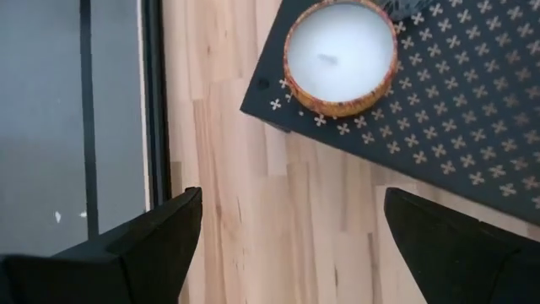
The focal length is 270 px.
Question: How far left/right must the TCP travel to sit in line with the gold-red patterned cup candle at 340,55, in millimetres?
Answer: right: 26 millimetres

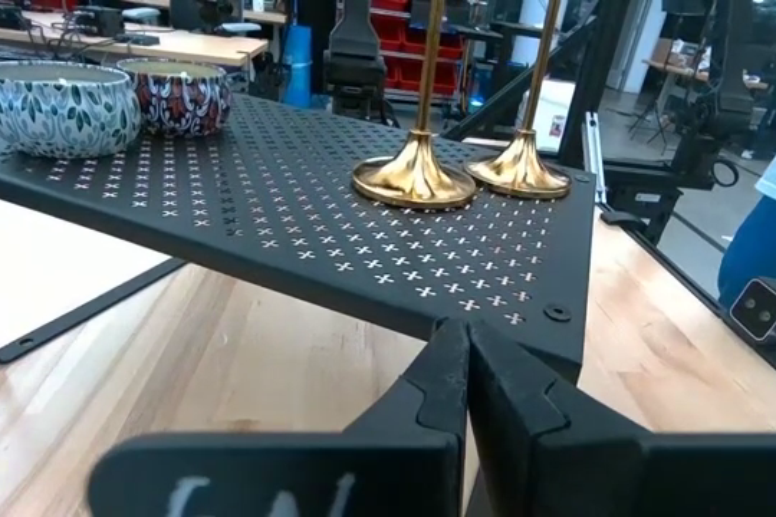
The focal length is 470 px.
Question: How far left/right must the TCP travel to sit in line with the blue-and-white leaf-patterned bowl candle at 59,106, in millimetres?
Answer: left: 177 millimetres

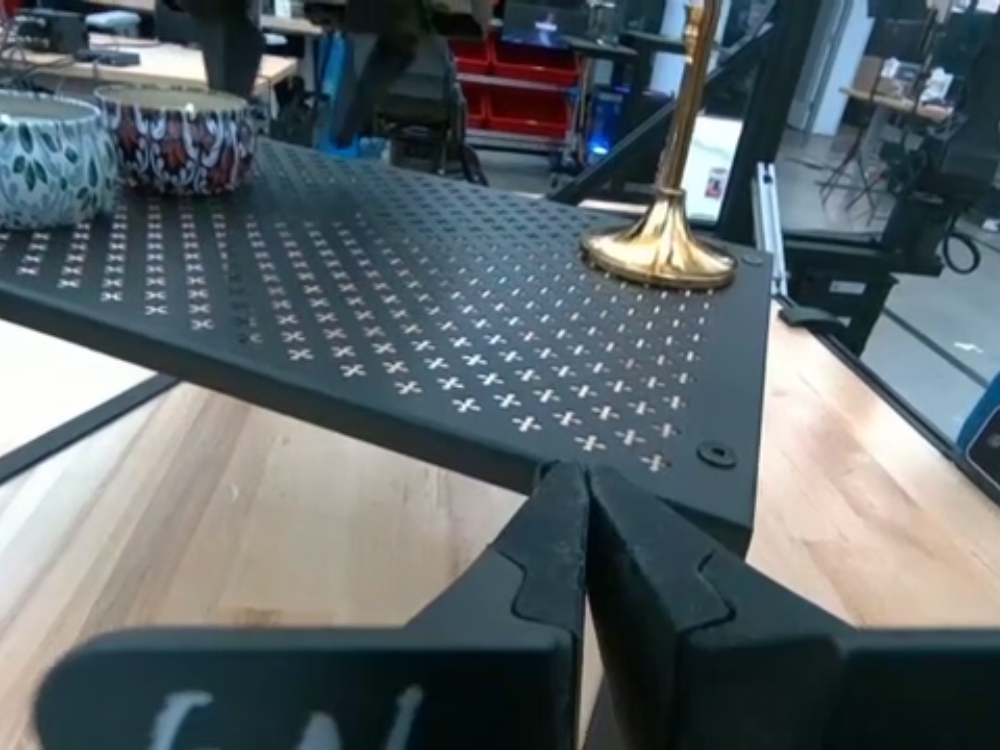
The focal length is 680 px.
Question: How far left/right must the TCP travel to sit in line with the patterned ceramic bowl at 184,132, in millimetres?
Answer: left: 141 millimetres

